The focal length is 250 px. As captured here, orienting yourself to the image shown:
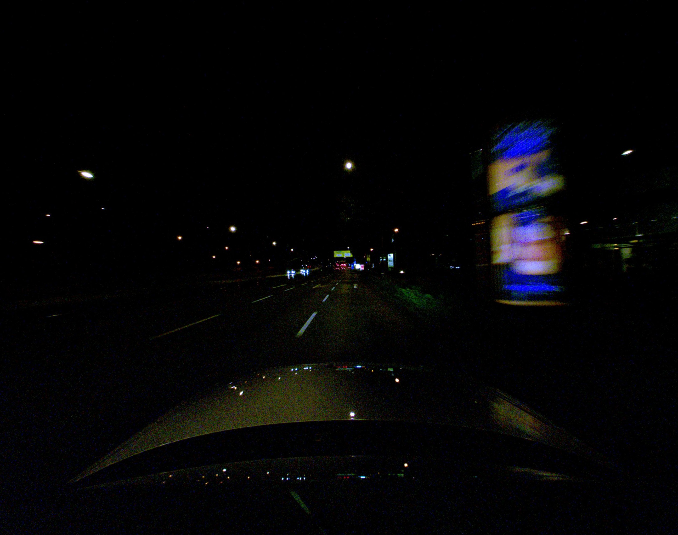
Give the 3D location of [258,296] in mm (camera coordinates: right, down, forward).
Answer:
(-4679, 1668, 13849)

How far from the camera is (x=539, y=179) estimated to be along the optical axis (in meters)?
4.62

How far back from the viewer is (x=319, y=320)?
751 cm

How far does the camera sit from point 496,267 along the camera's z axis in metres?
4.97

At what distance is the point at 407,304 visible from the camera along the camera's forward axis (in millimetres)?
9549

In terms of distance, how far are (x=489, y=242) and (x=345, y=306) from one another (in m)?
6.19

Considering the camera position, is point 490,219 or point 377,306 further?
point 377,306

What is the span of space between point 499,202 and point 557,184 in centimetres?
101

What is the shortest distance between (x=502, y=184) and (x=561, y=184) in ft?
3.45

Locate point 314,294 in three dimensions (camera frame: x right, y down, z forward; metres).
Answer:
(-1.74, 1.68, 15.21)

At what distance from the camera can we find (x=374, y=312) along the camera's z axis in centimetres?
869

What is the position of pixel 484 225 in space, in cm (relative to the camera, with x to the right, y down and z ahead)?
(287, -82, 519)

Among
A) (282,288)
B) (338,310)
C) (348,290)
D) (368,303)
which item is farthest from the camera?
(282,288)

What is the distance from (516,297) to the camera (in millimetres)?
4697

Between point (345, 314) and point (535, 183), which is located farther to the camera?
point (345, 314)

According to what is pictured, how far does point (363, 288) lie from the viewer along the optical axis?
739 inches

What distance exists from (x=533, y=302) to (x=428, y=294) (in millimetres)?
4444

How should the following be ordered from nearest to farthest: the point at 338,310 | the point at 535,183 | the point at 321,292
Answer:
1. the point at 535,183
2. the point at 338,310
3. the point at 321,292

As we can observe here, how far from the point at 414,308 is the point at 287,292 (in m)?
9.88

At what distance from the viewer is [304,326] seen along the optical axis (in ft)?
22.0

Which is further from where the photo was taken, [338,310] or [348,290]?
[348,290]

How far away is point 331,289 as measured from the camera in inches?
733

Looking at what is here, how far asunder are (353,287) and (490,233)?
1569cm
